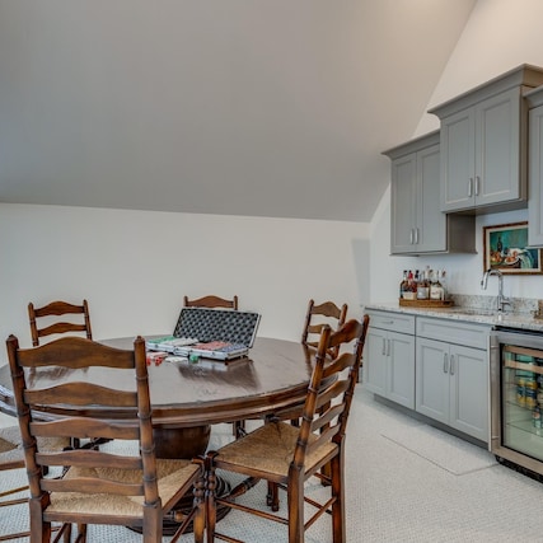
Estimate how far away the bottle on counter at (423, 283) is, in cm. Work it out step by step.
Edges: (427, 266), (425, 300)
Actual span ≈ 28.1 cm
Span in pixels = √((427 − 425)² + (300 − 266)²) = 34 px
Focal length ≈ 460 px
Distance = focal length × actual span ÷ span in pixels = 460 × 28.1 ÷ 34 = 380.2 cm
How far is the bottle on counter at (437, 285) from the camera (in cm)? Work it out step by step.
Edges: (437, 270), (436, 300)
Actual span ≈ 25.0 cm
Span in pixels = √((437 − 436)² + (300 − 270)²) = 30 px
Distance = focal length × actual span ÷ span in pixels = 460 × 25.0 ÷ 30 = 383.3 cm
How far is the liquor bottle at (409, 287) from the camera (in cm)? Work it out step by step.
Edges: (410, 270), (407, 300)
Actual span ≈ 26.6 cm
Span in pixels = √((410 − 407)² + (300 − 270)²) = 30 px
Distance = focal length × actual span ÷ span in pixels = 460 × 26.6 ÷ 30 = 407.9 cm
